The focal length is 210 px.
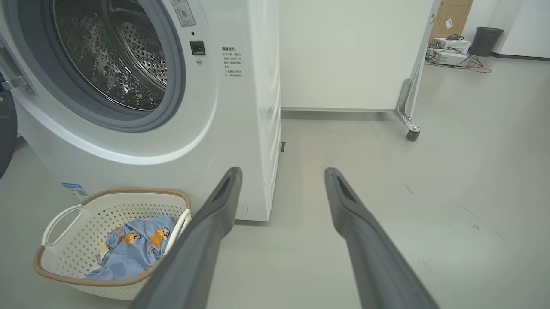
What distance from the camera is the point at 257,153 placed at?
1.460ft

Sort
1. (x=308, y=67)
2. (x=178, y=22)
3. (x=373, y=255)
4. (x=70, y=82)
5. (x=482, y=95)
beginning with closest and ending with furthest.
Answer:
(x=373, y=255) < (x=178, y=22) < (x=70, y=82) < (x=308, y=67) < (x=482, y=95)

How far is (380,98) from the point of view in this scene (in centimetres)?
99.6

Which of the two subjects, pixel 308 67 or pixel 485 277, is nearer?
pixel 485 277

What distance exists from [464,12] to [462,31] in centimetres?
20.4

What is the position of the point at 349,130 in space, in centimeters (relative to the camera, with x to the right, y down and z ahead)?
(36.3, -18.7, 103.0)

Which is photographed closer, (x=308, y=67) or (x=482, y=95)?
(x=308, y=67)

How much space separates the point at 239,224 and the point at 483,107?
1.518m

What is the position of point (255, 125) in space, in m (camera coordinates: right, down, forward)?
(-0.034, -0.082, 0.404)

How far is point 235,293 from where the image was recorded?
481 millimetres

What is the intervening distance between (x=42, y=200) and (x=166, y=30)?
0.810m

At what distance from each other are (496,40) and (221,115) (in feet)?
10.661

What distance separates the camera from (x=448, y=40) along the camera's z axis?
2.138 metres

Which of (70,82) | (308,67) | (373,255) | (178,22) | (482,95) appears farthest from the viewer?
(482,95)

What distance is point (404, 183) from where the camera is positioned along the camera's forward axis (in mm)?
737

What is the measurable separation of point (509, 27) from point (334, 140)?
270.2 cm

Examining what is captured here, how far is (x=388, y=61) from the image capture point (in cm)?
89.4

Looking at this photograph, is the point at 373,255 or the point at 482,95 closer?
the point at 373,255

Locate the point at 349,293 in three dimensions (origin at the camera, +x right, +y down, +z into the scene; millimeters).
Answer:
(168, 277, 473)

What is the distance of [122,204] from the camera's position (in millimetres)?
552

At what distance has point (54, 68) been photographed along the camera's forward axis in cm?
42.2

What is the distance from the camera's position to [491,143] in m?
0.905

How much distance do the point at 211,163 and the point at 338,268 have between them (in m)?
0.390
